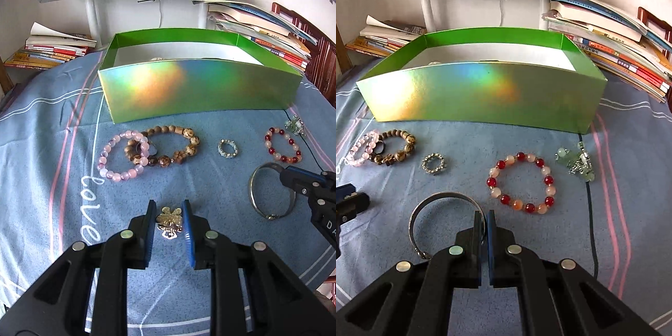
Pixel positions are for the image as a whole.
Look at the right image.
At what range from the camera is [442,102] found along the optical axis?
0.165m

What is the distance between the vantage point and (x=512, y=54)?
0.282 meters

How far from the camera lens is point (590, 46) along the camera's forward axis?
0.813 ft

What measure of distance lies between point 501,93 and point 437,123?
0.086 meters

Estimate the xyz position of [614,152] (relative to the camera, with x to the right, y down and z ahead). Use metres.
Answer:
(0.128, -0.018, 0.169)

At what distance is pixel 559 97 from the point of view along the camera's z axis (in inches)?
5.80

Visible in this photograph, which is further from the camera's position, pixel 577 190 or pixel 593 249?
pixel 577 190

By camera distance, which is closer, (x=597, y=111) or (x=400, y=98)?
(x=400, y=98)

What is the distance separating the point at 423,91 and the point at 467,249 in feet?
0.509

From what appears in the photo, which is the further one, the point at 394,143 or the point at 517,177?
the point at 394,143

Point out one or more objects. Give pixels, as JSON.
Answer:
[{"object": "thin silver metal bangle", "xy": [431, 203]}]

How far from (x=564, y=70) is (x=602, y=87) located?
41mm

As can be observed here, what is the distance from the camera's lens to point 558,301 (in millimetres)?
57

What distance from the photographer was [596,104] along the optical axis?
145 mm

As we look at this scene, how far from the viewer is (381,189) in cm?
13.9

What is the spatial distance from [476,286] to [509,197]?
8.1cm

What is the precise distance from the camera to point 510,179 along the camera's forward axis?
0.491 ft

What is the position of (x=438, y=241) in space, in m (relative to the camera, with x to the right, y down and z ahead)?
(-0.049, 0.056, 0.117)
